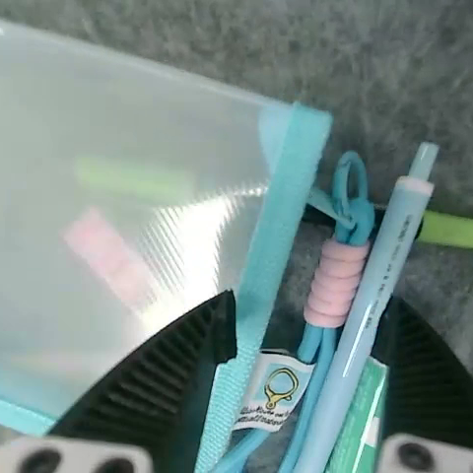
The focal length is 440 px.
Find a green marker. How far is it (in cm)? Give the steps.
Pixel: (454, 233)
Edges: (456, 247), (462, 217)
Size in pixels = sqrt((462 - 456)**2 + (247 - 217)**2) = 31 px
True size ~ 1.0 cm
Depth = focal length * true size / size in pixels = 440 * 1.0 / 31 = 14.2 cm
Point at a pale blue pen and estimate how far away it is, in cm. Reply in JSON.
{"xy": [382, 267], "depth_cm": 14.4}
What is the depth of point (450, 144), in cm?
15.0
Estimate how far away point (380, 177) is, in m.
0.154
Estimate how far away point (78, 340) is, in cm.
17.5
